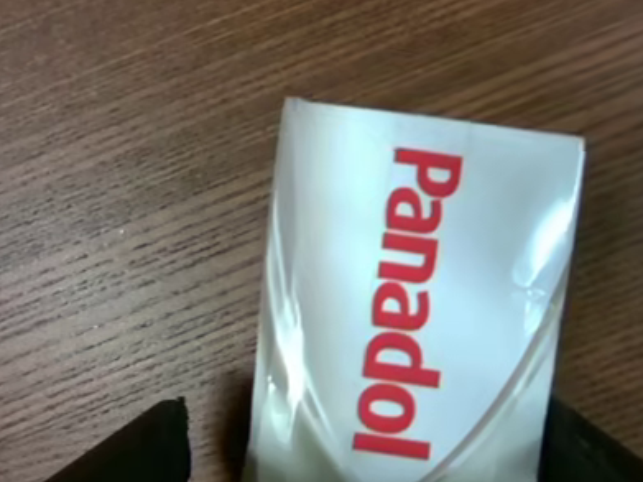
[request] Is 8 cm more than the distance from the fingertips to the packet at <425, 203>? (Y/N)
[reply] Y
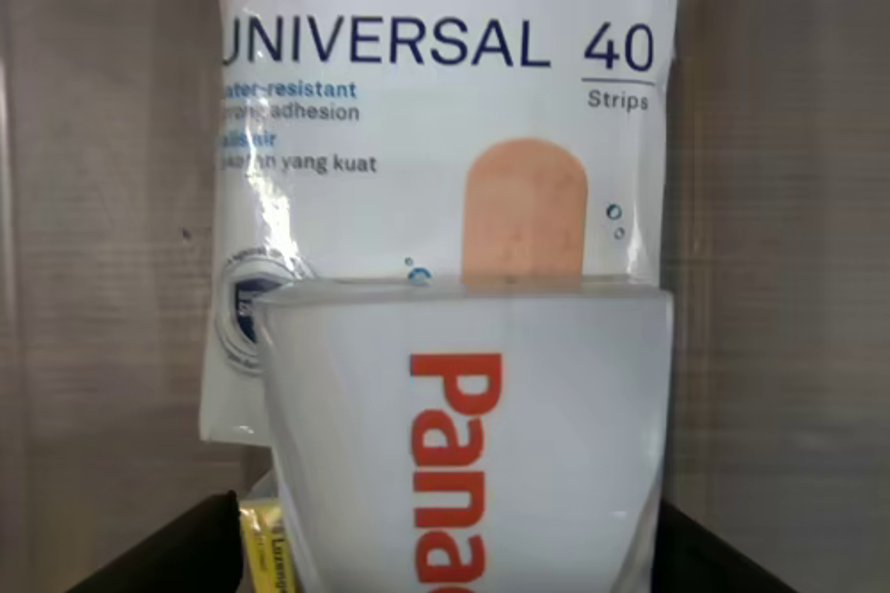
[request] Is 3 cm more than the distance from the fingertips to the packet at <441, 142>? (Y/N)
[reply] N
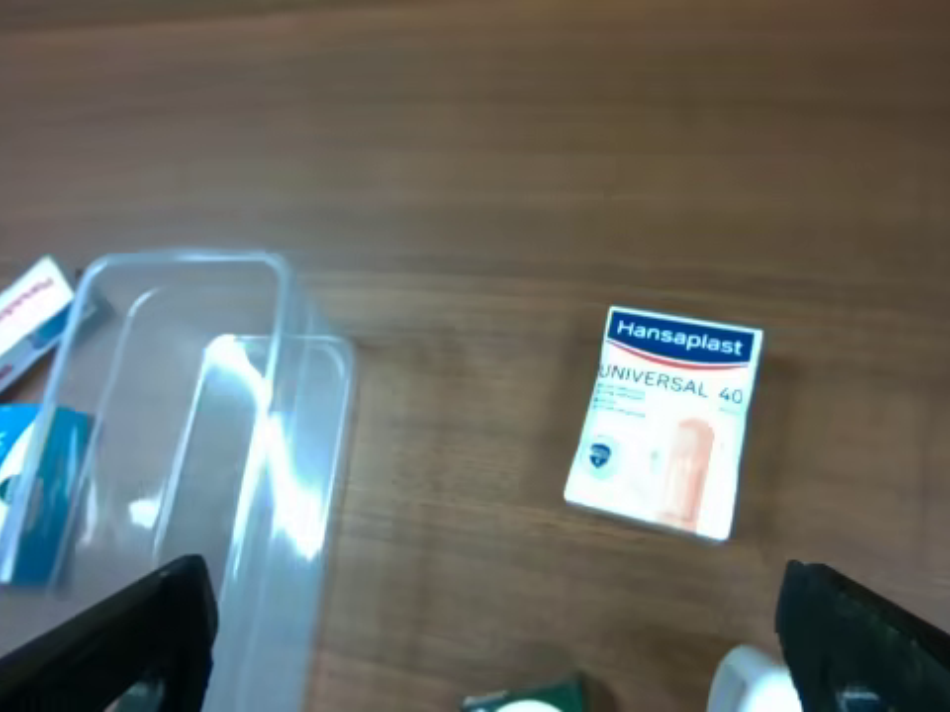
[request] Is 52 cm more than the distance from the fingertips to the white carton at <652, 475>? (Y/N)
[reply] Y
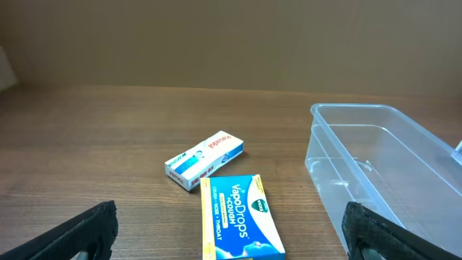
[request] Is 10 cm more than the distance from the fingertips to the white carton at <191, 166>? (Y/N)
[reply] N
